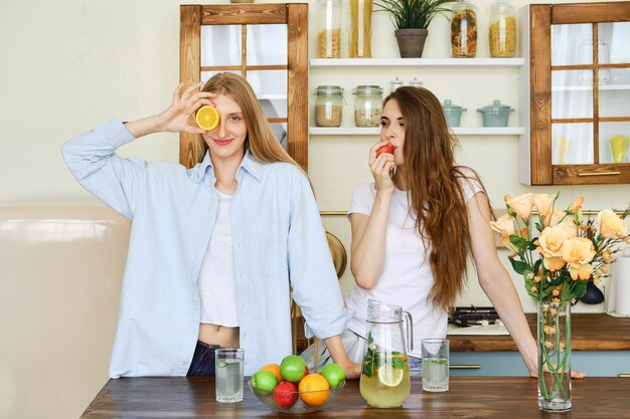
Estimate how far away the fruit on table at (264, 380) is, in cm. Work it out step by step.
Endpoints: (250, 381), (278, 381)
Physical size ≈ 5.5 cm
Size in the image = 278 - 250 = 28 px
Focal length ≈ 890 px
Distance from the camera = focal length * physical size / size in the image = 890 * 5.5 / 28 = 174.8 cm
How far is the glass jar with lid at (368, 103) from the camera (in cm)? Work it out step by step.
Endpoints: (368, 85), (368, 127)
Physical size ≈ 16.2 cm
Size in the image = 127 - 85 = 42 px
Distance from the camera = focal length * physical size / size in the image = 890 * 16.2 / 42 = 343.3 cm
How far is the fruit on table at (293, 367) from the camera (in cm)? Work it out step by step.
Endpoints: (293, 355), (293, 383)
Physical size ≈ 5.4 cm
Size in the image = 383 - 355 = 28 px
Distance from the camera = focal length * physical size / size in the image = 890 * 5.4 / 28 = 171.6 cm
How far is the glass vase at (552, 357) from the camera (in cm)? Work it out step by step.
Endpoints: (553, 303), (554, 411)
Physical size ≈ 21.4 cm
Size in the image = sqrt((554 - 553)^2 + (411 - 303)^2) = 108 px
Distance from the camera = focal length * physical size / size in the image = 890 * 21.4 / 108 = 176.4 cm
